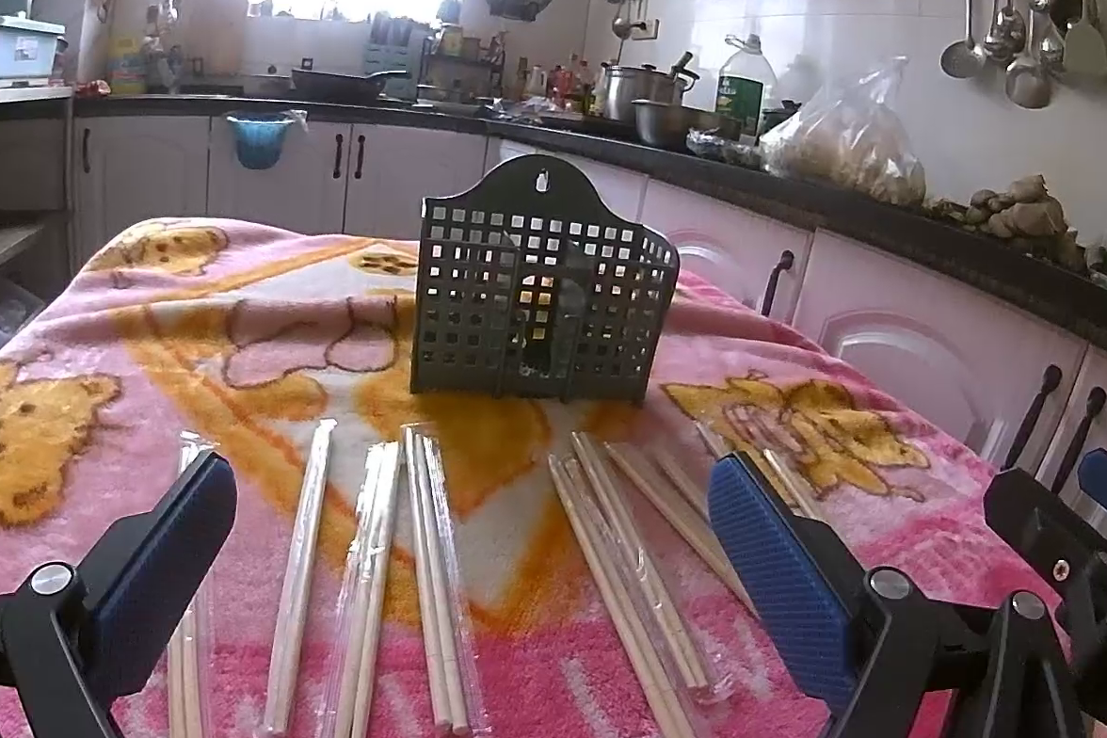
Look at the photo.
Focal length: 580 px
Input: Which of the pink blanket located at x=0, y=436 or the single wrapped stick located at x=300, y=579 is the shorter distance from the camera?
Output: single wrapped stick
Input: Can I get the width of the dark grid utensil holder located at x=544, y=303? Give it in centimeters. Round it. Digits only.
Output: 18
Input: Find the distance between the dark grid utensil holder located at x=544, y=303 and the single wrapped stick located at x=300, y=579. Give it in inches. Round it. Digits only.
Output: 10
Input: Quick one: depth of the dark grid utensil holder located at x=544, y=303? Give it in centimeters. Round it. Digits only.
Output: 39
